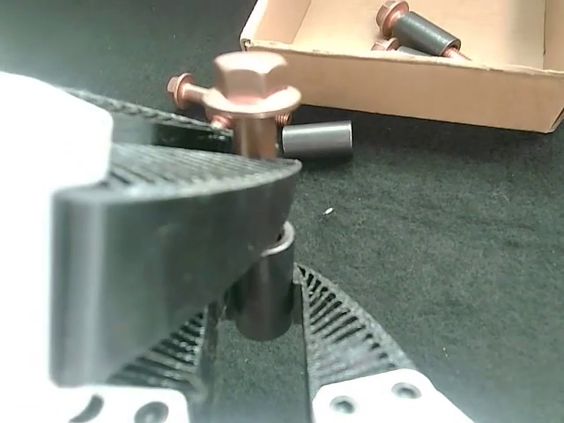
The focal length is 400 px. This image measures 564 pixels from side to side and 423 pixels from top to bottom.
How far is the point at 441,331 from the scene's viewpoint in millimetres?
162

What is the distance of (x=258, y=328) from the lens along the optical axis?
12.2 centimetres

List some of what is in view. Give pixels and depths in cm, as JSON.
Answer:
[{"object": "dark sleeve", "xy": [264, 309], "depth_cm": 11.8}]

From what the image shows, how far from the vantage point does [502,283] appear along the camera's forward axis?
166mm

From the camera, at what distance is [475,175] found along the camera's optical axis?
7.54 inches

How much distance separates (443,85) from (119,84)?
8.26 inches

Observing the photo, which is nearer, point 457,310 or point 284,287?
point 284,287

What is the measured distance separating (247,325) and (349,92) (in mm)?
144

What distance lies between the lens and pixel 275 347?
0.559 ft

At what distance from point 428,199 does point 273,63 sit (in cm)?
13.1

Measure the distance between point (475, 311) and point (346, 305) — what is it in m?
0.085

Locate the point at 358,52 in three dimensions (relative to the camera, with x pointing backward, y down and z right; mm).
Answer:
(-193, -77, 32)

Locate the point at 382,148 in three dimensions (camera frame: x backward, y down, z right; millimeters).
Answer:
(-208, -33, 48)

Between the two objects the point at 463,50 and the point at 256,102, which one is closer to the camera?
the point at 256,102

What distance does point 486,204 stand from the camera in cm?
18.4

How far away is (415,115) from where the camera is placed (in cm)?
21.2

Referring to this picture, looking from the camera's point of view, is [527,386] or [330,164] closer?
[527,386]

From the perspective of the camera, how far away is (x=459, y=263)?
17.3 centimetres
